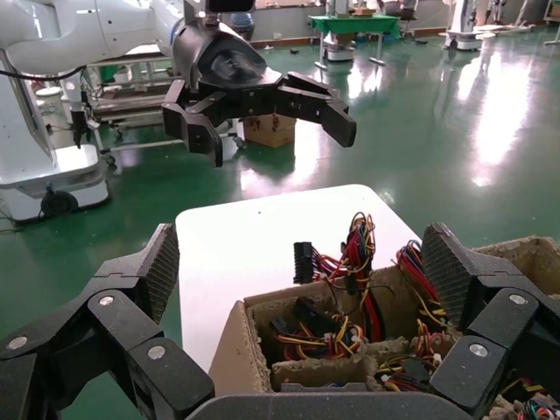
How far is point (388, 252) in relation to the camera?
0.82 m

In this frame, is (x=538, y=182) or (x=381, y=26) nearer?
(x=538, y=182)

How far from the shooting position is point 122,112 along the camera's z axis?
102.37 inches

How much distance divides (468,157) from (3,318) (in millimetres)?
2785

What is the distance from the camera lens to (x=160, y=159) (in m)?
2.81

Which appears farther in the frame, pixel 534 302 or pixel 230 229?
pixel 230 229

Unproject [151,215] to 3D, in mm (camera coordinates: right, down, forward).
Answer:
(-737, 33, 2175)

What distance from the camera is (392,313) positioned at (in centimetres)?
45.0

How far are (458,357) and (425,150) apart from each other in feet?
9.46

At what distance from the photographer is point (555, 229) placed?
1.94m

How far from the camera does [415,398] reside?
6.4cm

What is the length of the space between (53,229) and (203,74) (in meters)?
2.10

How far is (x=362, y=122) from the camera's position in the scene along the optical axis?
3.25m

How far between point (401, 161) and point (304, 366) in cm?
245.0

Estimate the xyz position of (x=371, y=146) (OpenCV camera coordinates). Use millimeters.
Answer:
(674, -469, 2840)

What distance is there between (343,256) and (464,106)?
356.7cm

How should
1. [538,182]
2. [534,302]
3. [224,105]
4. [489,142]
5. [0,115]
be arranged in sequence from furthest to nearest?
[489,142]
[538,182]
[0,115]
[224,105]
[534,302]

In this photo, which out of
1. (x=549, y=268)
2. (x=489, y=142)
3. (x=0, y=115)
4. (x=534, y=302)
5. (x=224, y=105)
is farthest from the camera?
(x=489, y=142)

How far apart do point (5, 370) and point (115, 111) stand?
9.255ft

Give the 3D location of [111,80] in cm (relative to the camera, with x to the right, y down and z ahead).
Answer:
(-147.4, -113.6, 330.5)

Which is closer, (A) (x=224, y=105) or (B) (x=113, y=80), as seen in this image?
(A) (x=224, y=105)

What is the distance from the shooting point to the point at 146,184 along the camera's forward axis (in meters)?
2.50

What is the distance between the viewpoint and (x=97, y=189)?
2.22 meters
